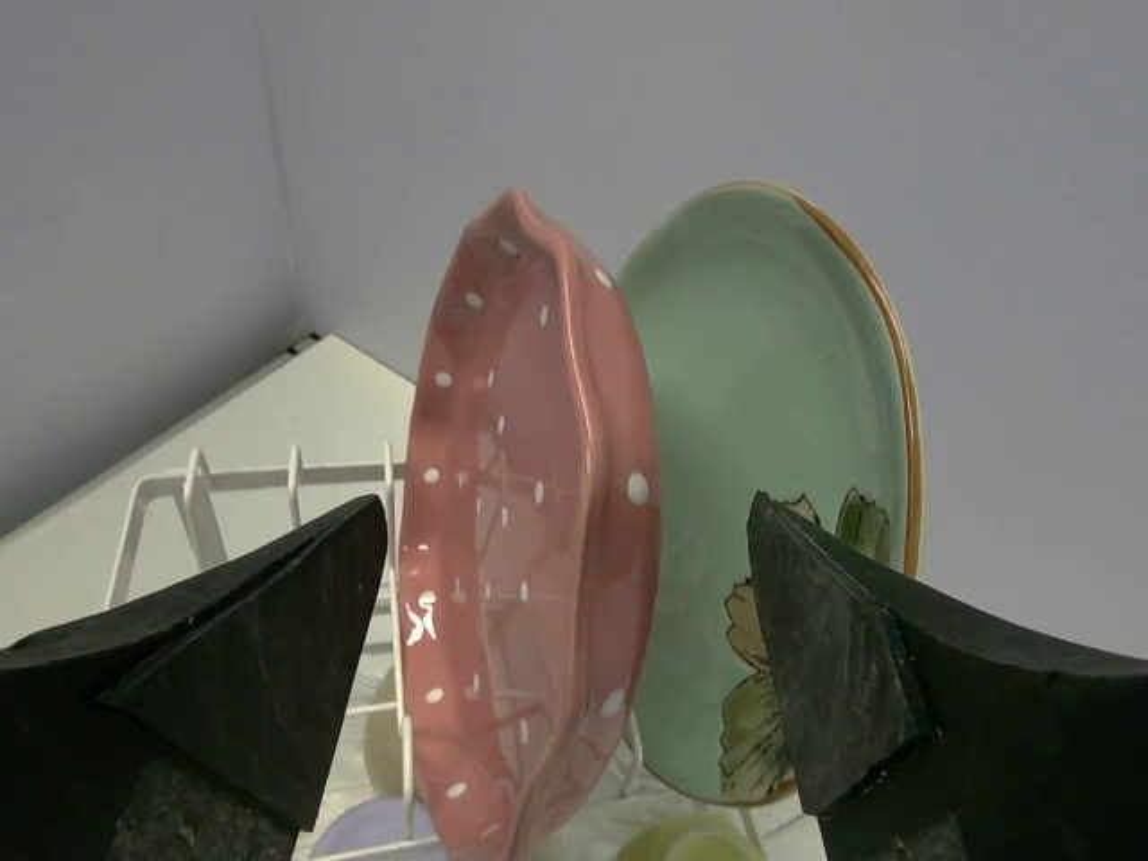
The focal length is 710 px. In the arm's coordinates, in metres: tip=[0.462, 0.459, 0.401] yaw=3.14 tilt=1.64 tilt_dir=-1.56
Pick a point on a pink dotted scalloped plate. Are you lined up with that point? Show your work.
Pink dotted scalloped plate: pixel (531, 515)
Going straight down, the gripper lands at: (562, 514)
Offset right in the image ≈ -0.004 m
Offset up in the image ≈ 0.036 m
Image right, in the arm's axes = (cos(yaw), sin(yaw)) = (cos(3.14), sin(3.14)) = (-1.000, 0.002)
Image up, in the arm's axes = (-sin(yaw), cos(yaw)) = (-0.002, -1.000)
Move = offset right × image right + offset up × image up = -0.004 × (-1.000, 0.002) + 0.036 × (-0.002, -1.000) = (0.004, -0.036) m
Target = tip + move = (0.462, 0.459) + (0.004, -0.036) = (0.466, 0.423) m
Length of the move = √(0.004² + (-0.036)²) = 0.036 m
Lined up (within 0.02 m)? 0.036 ≥ 0.02, so no
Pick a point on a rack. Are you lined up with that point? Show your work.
Rack: pixel (192, 485)
Going straight down, the gripper lands at: (562, 514)
Offset right in the image ≈ -0.136 m
Offset up in the image ≈ 0.087 m
Image right, in the arm's axes = (cos(yaw), sin(yaw)) = (cos(3.14), sin(3.14)) = (-1.000, 0.002)
Image up, in the arm's axes = (-sin(yaw), cos(yaw)) = (-0.002, -1.000)
Move = offset right × image right + offset up × image up = -0.136 × (-1.000, 0.002) + 0.087 × (-0.002, -1.000) = (0.136, -0.087) m
Target = tip + move = (0.462, 0.459) + (0.136, -0.087) = (0.598, 0.372) m
Length of the move = √(0.136² + (-0.087)²) = 0.161 m
Lined up (within 0.02 m)? 0.161 ≥ 0.02, so no
